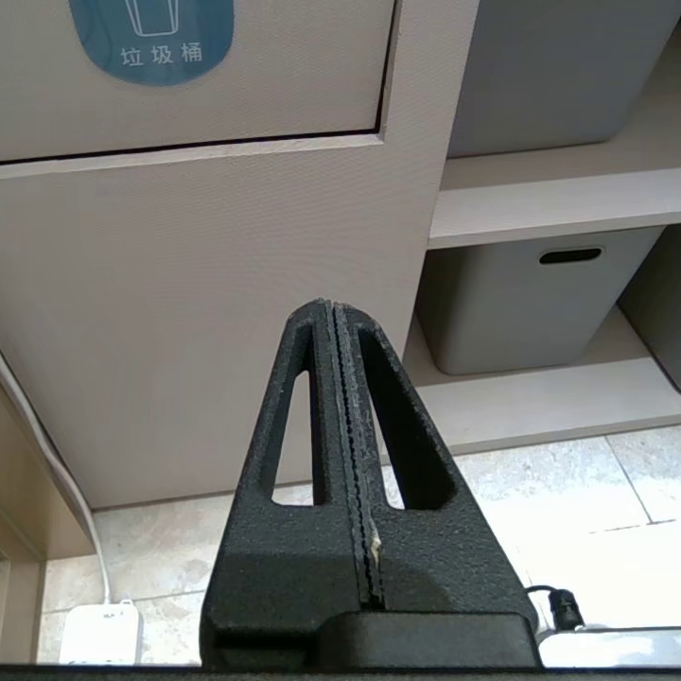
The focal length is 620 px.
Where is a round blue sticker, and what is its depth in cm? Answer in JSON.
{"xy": [152, 43], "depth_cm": 40.2}
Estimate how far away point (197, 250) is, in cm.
52.9
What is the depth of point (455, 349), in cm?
92.3
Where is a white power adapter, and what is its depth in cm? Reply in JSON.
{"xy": [93, 634], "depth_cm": 78.5}
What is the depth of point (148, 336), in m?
0.605
